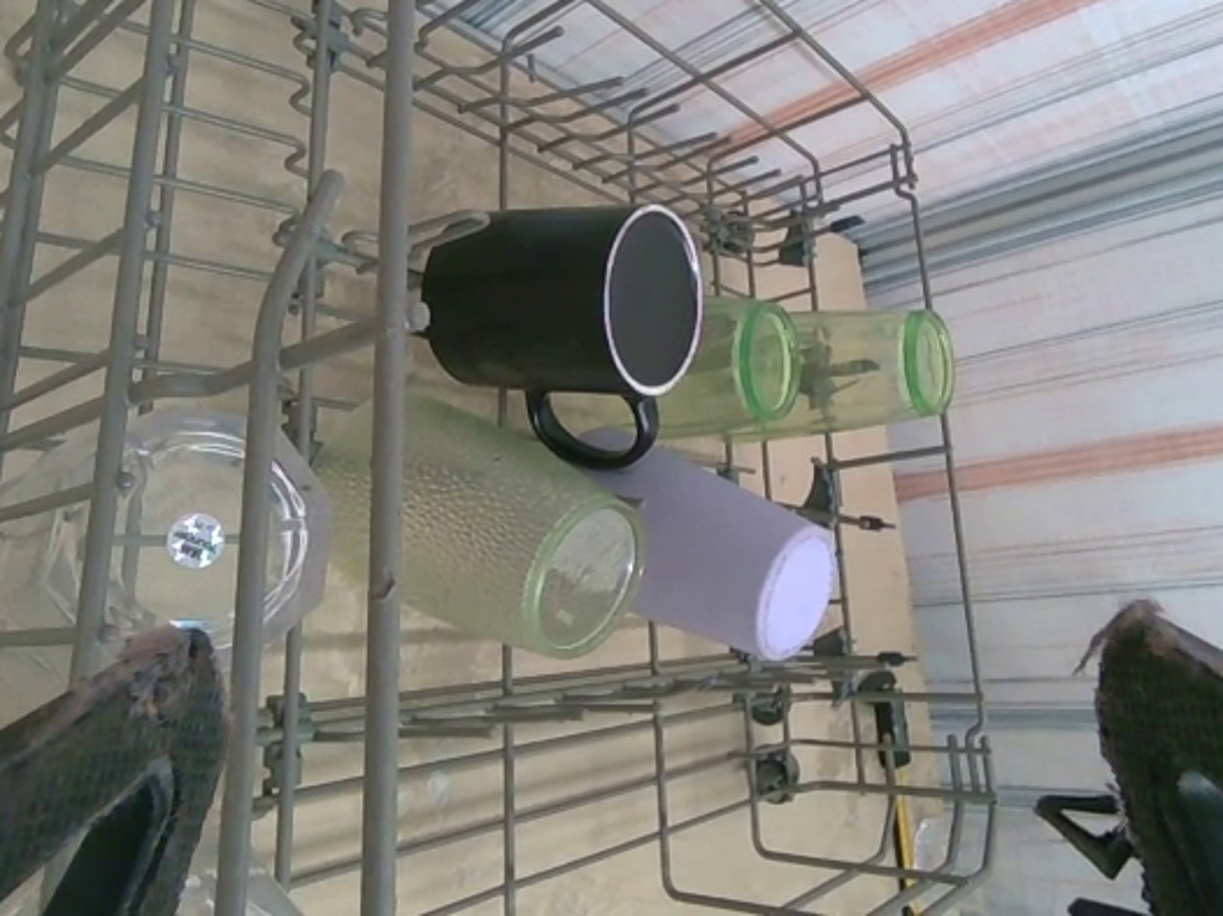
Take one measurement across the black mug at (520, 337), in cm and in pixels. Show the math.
Physical size: about 12.3 cm
Endpoints: (422, 337), (701, 337)
Apparent size = 701 - 422 = 279 px
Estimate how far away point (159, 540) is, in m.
0.212
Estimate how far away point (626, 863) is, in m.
0.486
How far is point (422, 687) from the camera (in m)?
0.415
